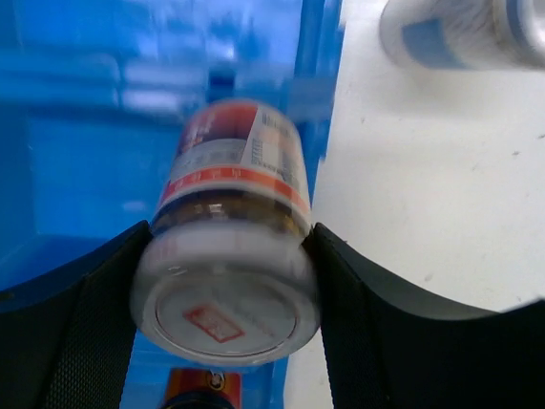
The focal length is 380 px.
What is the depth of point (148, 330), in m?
0.116
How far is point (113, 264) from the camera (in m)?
0.106
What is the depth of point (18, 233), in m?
0.291
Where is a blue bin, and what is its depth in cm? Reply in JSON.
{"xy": [44, 154], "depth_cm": 29.6}
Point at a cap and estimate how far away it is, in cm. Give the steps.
Location: (224, 292)
Opposite edges: (131, 293), (316, 293)
Span in pixels = 316 - 131 = 185 px
Actual span ≈ 5.5 cm
Distance from the camera = focal length × actual span / span in pixels = 380 × 5.5 / 185 = 11.3 cm
